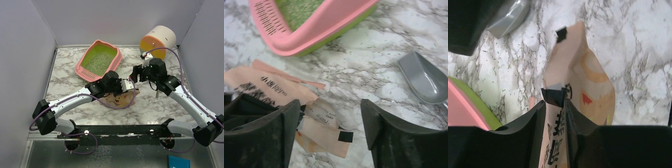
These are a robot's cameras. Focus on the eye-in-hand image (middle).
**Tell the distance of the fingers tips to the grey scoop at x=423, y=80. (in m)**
0.313

